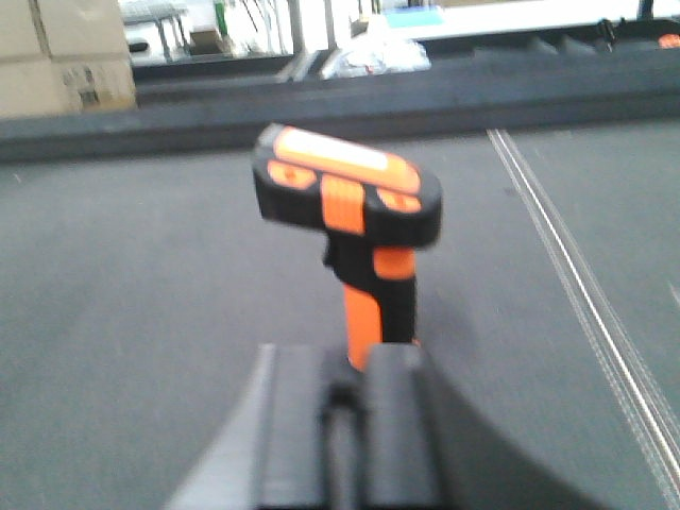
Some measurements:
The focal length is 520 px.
quick check: the spot at <392, 262> or the spot at <276, 264> closer to cam?
=> the spot at <392, 262>
How far does the camera sit from the spot at <636, 189>?
=> 23.1 inches
Determine the distance from the spot at <392, 262> to the spot at <276, 264>.
=> 9.3 inches
Are the camera and the spot at <394, 49> separated by more than 100 inches?
=> no
How far is the spot at <272, 473> from where the picture was taken?
=> 3.1 inches
For my depth test, please say which of the spot at <242, 260> and the spot at <434, 473> is the farther object.
=> the spot at <242, 260>
